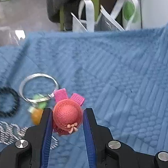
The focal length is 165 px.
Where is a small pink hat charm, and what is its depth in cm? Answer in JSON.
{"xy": [67, 115], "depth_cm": 11.7}
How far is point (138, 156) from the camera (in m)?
0.069
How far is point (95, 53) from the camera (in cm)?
33.0
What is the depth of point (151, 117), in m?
0.242
